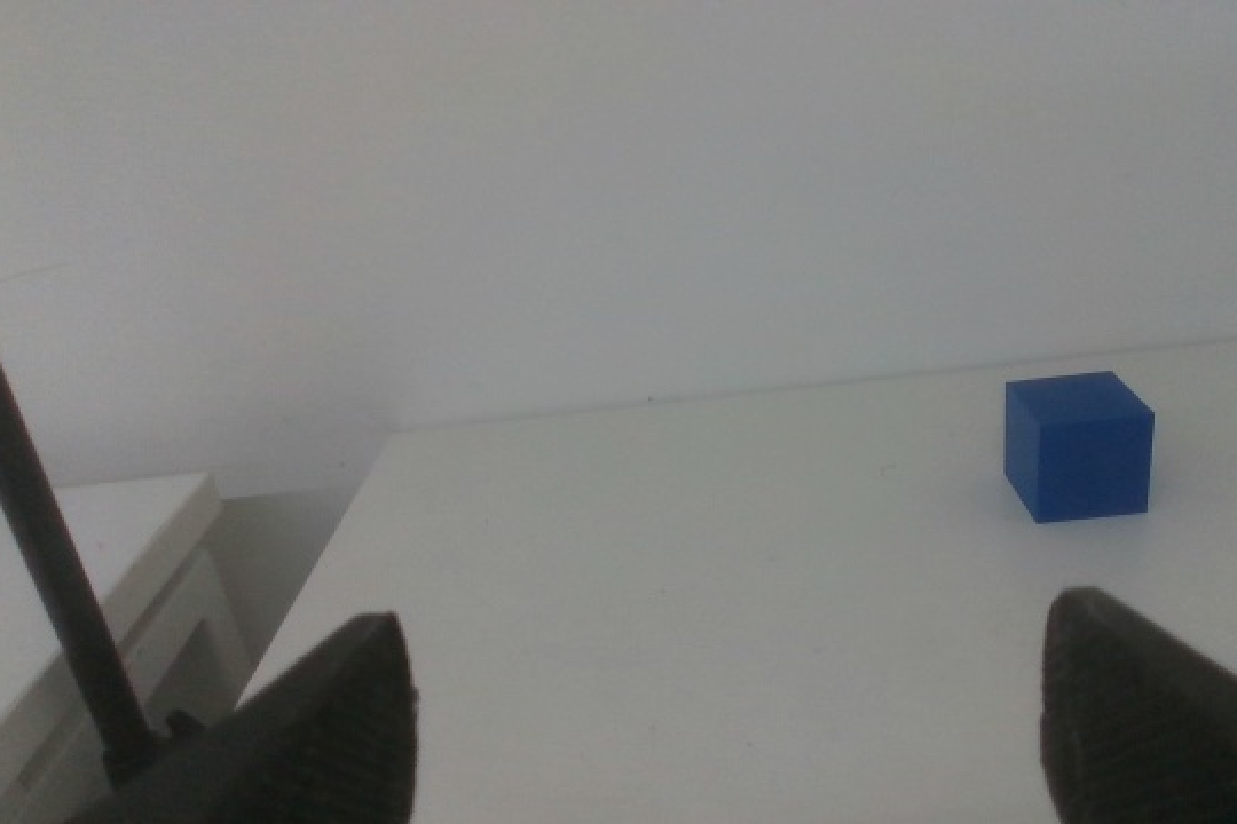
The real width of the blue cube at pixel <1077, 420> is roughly 65 millimeters.
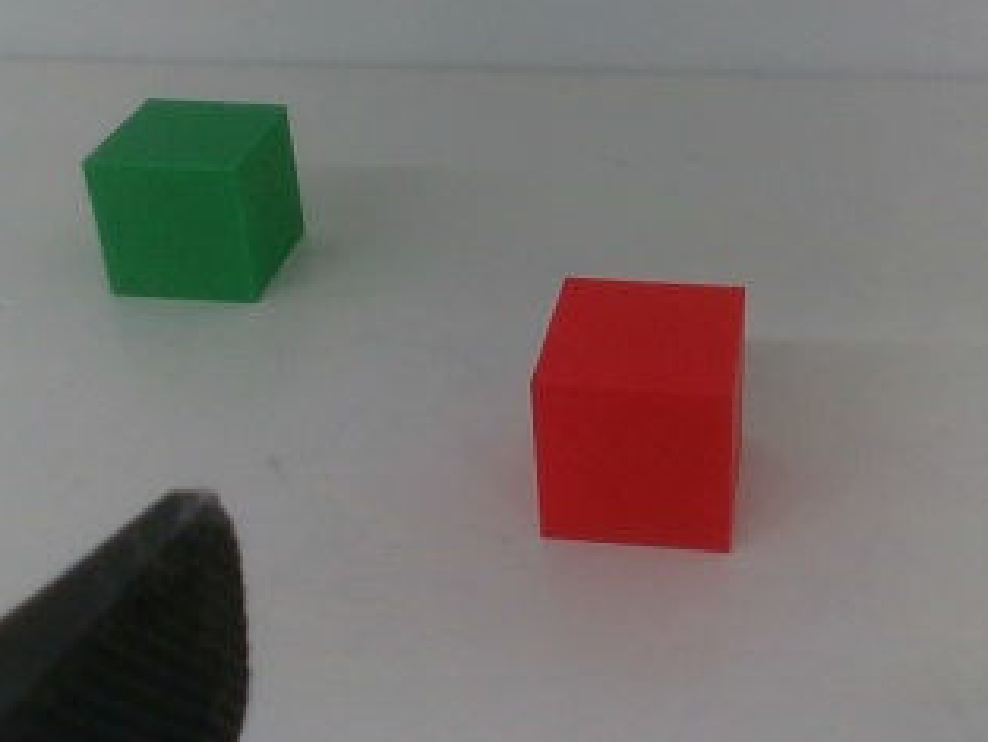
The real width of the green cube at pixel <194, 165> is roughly 68 millimeters.
